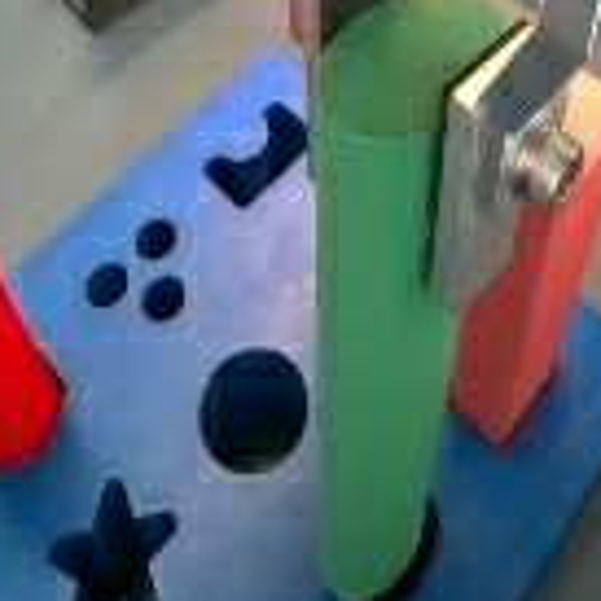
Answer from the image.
* **depth at the spot at 239,278:** 0.303 m.
* **distance from camera to the spot at 85,265:** 0.313 m.
* **the spot at 269,361 depth value:** 0.290 m.
